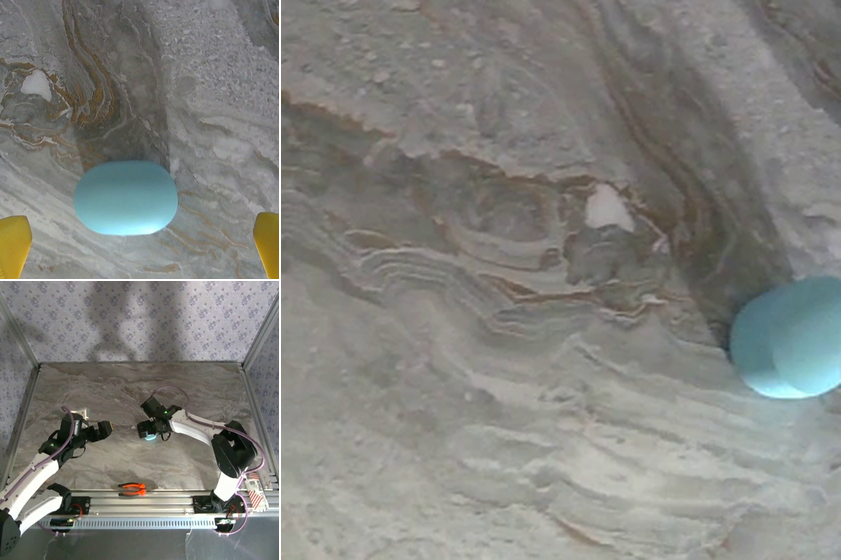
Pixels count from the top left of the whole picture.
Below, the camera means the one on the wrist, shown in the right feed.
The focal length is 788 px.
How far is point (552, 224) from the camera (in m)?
0.280
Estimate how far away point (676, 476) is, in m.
0.278
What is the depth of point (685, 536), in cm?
27.3
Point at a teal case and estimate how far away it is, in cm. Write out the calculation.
Location: (797, 339)
Endpoints: (783, 287), (816, 395)
Size in pixels = √((816 - 783)² + (395 - 287)²) = 113 px
True size ≈ 4.2 cm
Depth = focal length · true size / size in pixels = 788 · 4.2 / 113 = 29.3 cm
